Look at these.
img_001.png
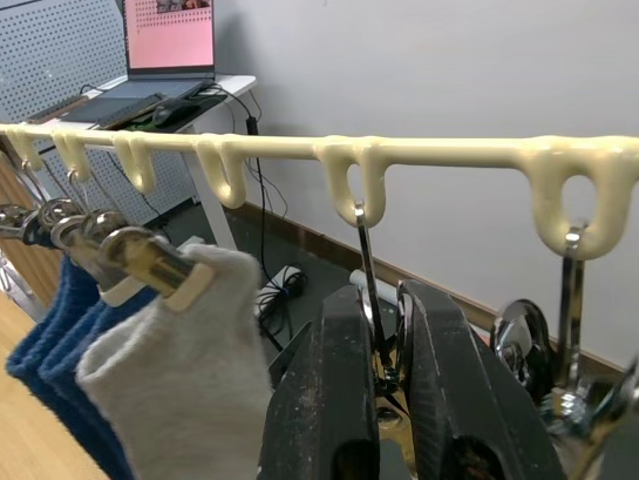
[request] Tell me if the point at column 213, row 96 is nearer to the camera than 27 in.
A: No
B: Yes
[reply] A
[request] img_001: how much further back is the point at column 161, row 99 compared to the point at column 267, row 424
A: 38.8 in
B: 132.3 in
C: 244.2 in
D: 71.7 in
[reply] A
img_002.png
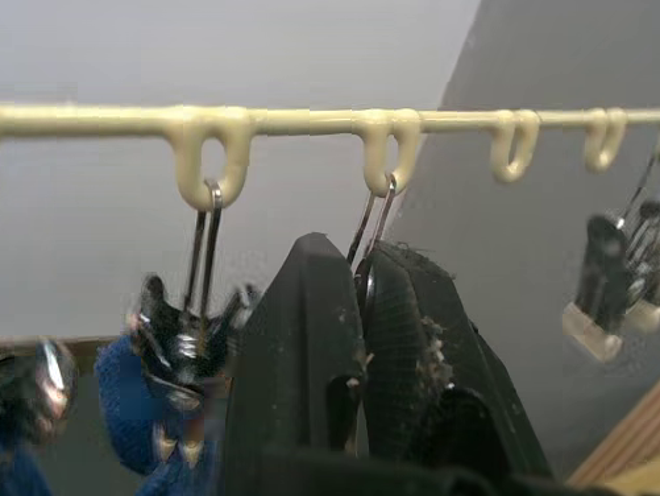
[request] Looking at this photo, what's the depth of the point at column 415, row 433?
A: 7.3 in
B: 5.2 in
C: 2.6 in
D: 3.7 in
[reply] C
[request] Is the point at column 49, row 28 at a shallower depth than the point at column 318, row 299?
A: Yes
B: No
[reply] B
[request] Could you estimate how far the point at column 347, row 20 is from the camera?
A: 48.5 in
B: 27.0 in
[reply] B
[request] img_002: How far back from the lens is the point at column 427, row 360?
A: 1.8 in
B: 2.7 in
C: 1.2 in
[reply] B
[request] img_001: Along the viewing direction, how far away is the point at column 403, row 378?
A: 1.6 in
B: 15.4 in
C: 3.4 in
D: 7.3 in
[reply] C
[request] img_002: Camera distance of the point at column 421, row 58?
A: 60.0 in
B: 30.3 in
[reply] B
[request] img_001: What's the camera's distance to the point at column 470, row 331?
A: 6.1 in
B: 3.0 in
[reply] B
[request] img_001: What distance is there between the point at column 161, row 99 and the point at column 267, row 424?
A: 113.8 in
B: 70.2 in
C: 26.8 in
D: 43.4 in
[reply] D
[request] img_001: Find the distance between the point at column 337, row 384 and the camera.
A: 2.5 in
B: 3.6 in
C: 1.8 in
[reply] A
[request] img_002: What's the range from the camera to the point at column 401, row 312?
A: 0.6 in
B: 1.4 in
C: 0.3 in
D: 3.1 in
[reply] D
